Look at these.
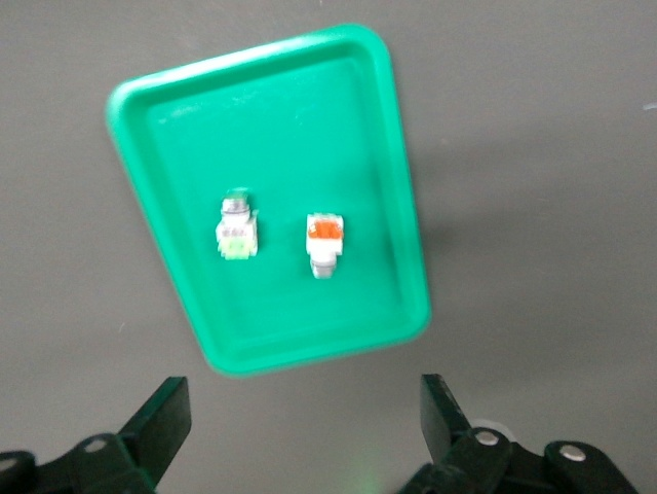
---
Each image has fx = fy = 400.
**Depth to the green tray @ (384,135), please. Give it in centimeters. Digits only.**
38.2

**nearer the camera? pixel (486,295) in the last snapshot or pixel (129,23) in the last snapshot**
pixel (129,23) in the last snapshot

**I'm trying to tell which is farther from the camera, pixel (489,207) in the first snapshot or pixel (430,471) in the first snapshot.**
pixel (489,207) in the first snapshot

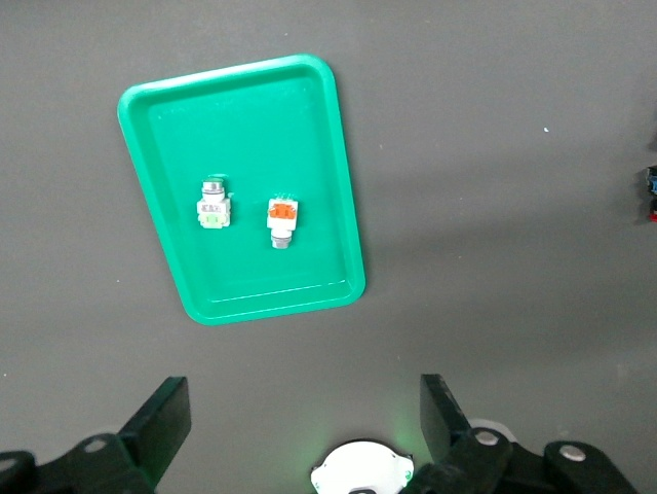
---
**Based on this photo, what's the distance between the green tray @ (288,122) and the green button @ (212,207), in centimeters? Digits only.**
14.6

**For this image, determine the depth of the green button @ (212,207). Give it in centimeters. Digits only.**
51.8

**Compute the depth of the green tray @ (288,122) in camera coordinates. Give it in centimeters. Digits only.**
50.6

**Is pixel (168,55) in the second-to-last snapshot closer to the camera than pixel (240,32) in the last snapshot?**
yes

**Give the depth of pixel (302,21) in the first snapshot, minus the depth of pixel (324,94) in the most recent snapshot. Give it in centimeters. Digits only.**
-10.8

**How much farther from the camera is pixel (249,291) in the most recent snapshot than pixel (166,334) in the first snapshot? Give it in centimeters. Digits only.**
11.5

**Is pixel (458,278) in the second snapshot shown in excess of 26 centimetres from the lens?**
yes

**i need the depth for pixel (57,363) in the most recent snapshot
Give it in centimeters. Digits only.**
64.0

